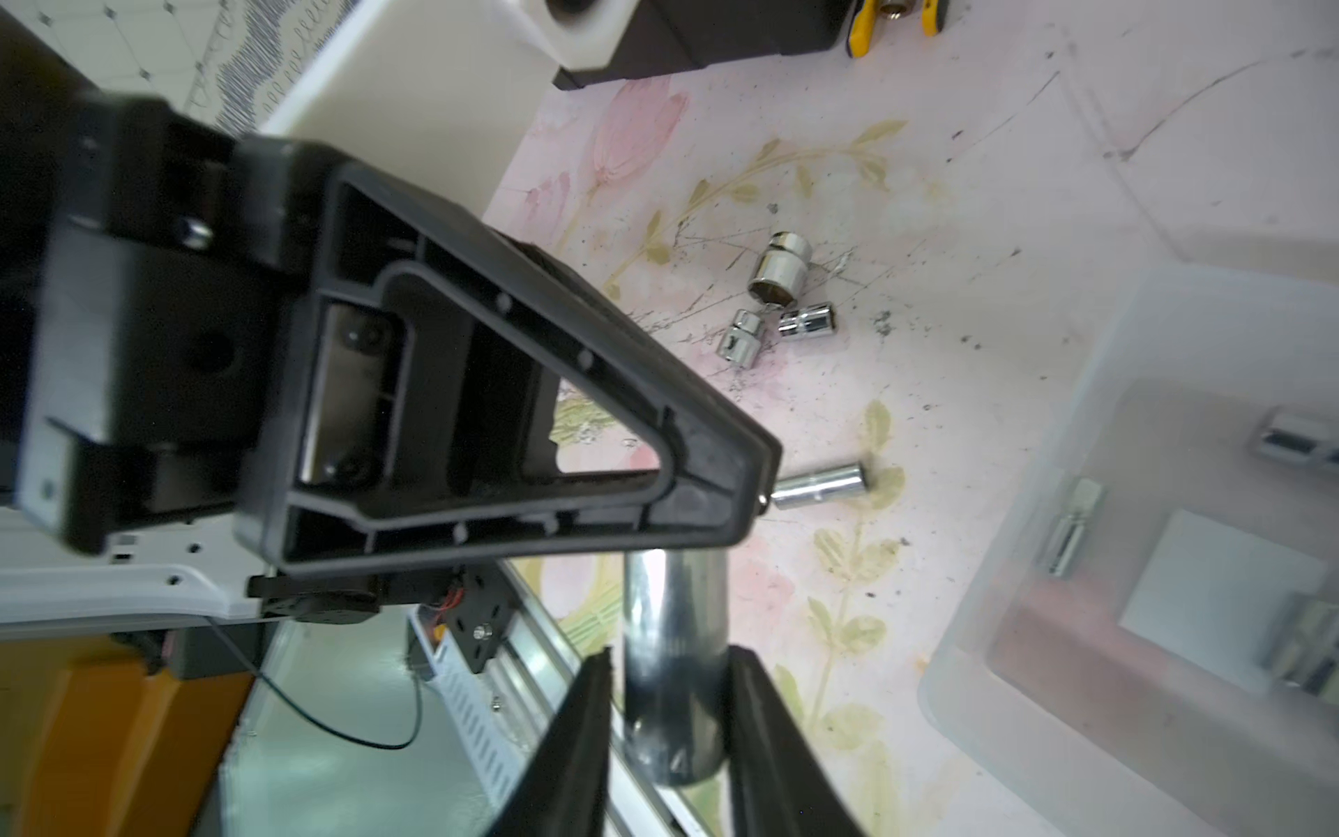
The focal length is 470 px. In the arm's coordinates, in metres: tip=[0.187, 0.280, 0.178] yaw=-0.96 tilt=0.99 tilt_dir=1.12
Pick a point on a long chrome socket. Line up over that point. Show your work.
Long chrome socket: pixel (672, 625)
Going straight down, the gripper lands at: (665, 676)
Error right in the image ≈ 0.012 m
Error up in the image ≈ 0.010 m
Image right, in the arm's axes = (cos(yaw), sin(yaw)) = (cos(-0.96), sin(-0.96)) = (0.574, -0.819)
Image up, in the arm's axes = (-sin(yaw), cos(yaw)) = (0.819, 0.574)
Move = error right × image right + error up × image up = 0.012 × (0.574, -0.819) + 0.010 × (0.819, 0.574) = (0.015, -0.004) m
Target = tip + move = (0.187, 0.280) + (0.015, -0.004) = (0.202, 0.276) m
Distance to move = √(0.015² + (-0.004)²) = 0.016 m
Lined up before moving (within 0.02 m)? 0.016 < 0.02, so yes
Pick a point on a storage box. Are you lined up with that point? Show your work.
Storage box: pixel (1052, 506)
Going straight down, the gripper lands at: (665, 676)
Error right in the image ≈ 0.076 m
Error up in the image ≈ 0.048 m
Image right, in the arm's axes = (cos(yaw), sin(yaw)) = (cos(-0.96), sin(-0.96)) = (0.574, -0.819)
Image up, in the arm's axes = (-sin(yaw), cos(yaw)) = (0.819, 0.574)
Move = error right × image right + error up × image up = 0.076 × (0.574, -0.819) + 0.048 × (0.819, 0.574) = (0.083, -0.035) m
Target = tip + move = (0.187, 0.280) + (0.083, -0.035) = (0.270, 0.245) m
Distance to move = √(0.083² + (-0.035)²) = 0.090 m
Lined up (within 0.02 m)? 0.090 ≥ 0.02, so no
